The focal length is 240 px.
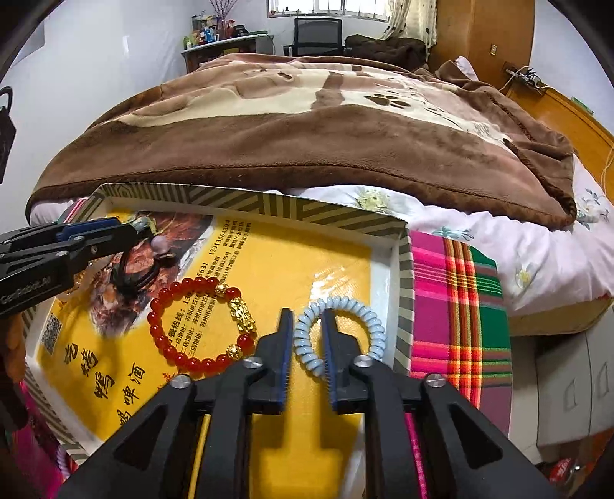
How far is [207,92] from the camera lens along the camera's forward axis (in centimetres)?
48.7

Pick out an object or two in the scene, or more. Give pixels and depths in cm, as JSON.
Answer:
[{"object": "shallow cardboard tray", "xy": [401, 291], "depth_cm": 13.1}, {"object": "woven plaid cloth", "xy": [460, 307], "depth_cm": 14.6}]

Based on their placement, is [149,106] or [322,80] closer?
[149,106]

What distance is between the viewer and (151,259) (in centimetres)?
16.8

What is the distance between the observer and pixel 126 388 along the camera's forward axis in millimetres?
107

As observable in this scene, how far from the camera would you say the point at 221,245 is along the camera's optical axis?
0.18 m

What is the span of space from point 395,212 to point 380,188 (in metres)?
0.04

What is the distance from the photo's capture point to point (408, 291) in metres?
0.12

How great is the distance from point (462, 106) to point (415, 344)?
1.10m

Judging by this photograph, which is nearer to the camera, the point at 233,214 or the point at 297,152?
the point at 233,214

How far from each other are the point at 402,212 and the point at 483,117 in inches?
36.83

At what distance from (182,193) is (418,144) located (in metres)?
0.44

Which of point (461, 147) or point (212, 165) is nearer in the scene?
point (212, 165)

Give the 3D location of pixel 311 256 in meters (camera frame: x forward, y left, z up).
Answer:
(0.171, -0.005, 0.001)

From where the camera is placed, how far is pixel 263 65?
0.74 metres

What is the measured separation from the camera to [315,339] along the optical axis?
13.4 cm

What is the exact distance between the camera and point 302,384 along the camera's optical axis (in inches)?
4.71

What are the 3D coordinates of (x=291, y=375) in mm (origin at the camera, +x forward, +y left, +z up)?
(123, 8, -67)
